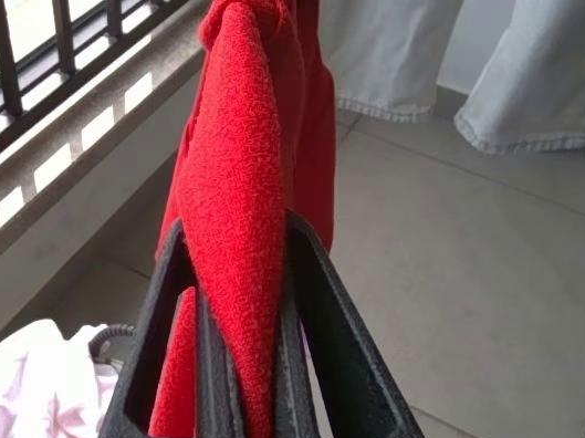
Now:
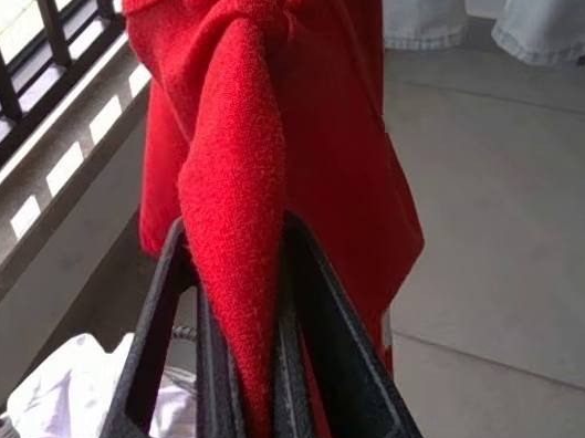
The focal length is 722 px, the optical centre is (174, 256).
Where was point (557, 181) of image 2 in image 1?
[497, 253]
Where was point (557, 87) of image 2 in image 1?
[514, 168]
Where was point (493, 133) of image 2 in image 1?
[449, 199]
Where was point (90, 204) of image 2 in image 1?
[70, 203]
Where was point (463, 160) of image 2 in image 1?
[417, 220]
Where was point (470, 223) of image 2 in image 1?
[412, 278]
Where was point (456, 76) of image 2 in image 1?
[425, 142]
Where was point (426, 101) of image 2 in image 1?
[394, 159]
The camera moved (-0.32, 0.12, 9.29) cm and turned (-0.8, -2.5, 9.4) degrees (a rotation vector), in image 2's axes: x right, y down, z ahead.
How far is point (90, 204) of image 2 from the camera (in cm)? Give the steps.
Same point in image 1: (70, 203)
Lens distortion: small
With the camera's turn undone = (70, 203) rotated by (0.8, 2.5, -9.4) degrees = (94, 208)
Parallax in x = 94 − 90 = 4 px, too small to triangulate
Depth ≈ 101.6 cm
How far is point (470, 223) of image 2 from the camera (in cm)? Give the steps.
Same point in image 1: (412, 278)
Lens distortion: small
With the camera's turn undone = (412, 278) rotated by (0.8, 2.5, -9.4) degrees = (447, 226)
Parallax in x = 447 − 470 = -23 px
Pixels from centre = 447 − 174 = 273 px
Depth = (focal length × move right − pixels from centre × move ahead) ÷ parallax = (722 × (-0.32) − 273 × 9.29) ÷ (-23) = (-231.04 − 2536.17) ÷ (-23) = -2767.21 ÷ (-23) = 120.3 cm
